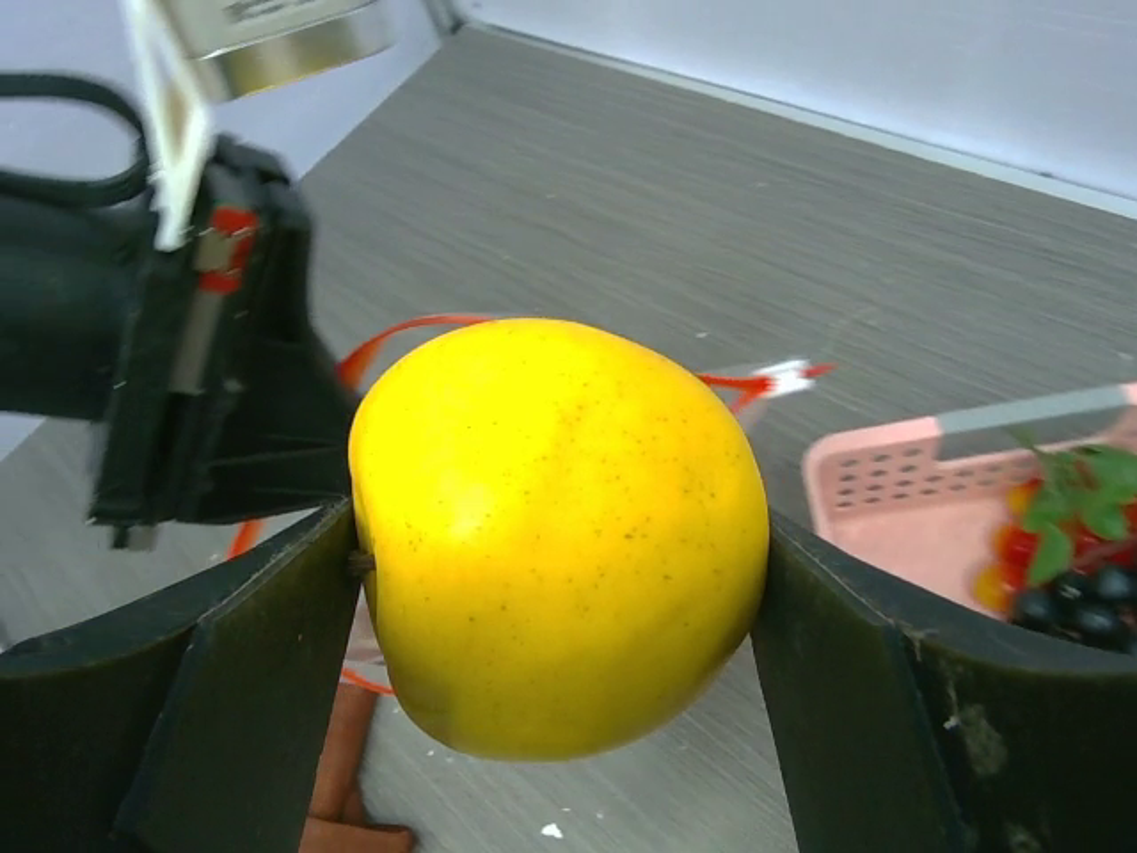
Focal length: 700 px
width (the yellow round fruit): 2.6 inches
true distance the green leaf @ 1052,558 to the pink basket @ 910,493: 2.8 inches
